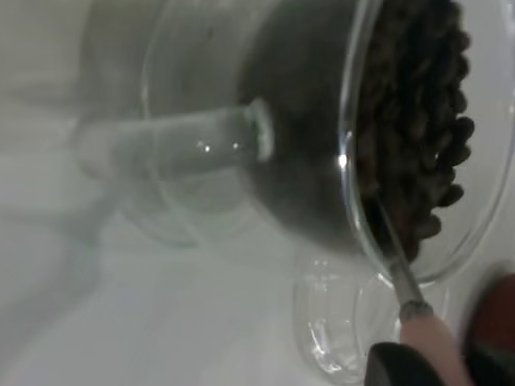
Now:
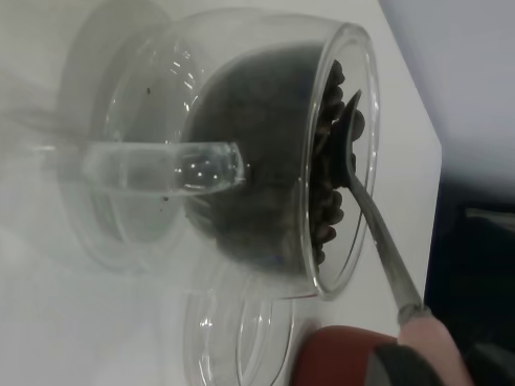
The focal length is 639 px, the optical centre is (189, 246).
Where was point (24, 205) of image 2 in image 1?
[45, 194]
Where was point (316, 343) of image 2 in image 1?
[499, 291]
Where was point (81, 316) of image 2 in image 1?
[141, 302]
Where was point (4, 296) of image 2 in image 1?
[32, 296]
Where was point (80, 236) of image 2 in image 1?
[129, 217]
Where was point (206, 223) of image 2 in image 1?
[261, 199]
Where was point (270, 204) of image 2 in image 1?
[314, 184]
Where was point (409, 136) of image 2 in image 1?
out of view
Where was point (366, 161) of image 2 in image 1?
[511, 87]
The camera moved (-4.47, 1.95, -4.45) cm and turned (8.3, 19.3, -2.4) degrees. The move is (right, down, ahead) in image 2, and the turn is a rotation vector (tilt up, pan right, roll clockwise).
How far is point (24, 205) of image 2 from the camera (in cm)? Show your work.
Same point in image 1: (45, 194)
Lens distortion: small
With the camera's turn undone = (45, 194) rotated by (-8.3, -19.3, 2.4) degrees = (-209, 275)
Parallax in x = -209 - 24 = -233 px
Pixels from centre = -209 - 189 = -398 px
Depth = (focal length * move right - pixels from centre * move ahead) / parallax = (639 * (-4.47) - (-398) * (-4.45)) / (-233) = (-2856.33 - 1771.1) / (-233) = -4627.43 / (-233) = 19.9 cm
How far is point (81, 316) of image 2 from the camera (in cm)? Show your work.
Same point in image 1: (141, 302)
Lens distortion: small
With the camera's turn undone = (141, 302) rotated by (-8.3, -19.3, 2.4) degrees = (-100, 400)
Parallax in x = -100 - 81 = -181 px
Pixels from centre = -100 - 189 = -289 px
Depth = (focal length * move right - pixels from centre * move ahead) / parallax = (639 * (-4.47) - (-289) * (-4.45)) / (-181) = (-2856.33 - 1286.05) / (-181) = -4142.38 / (-181) = 22.9 cm
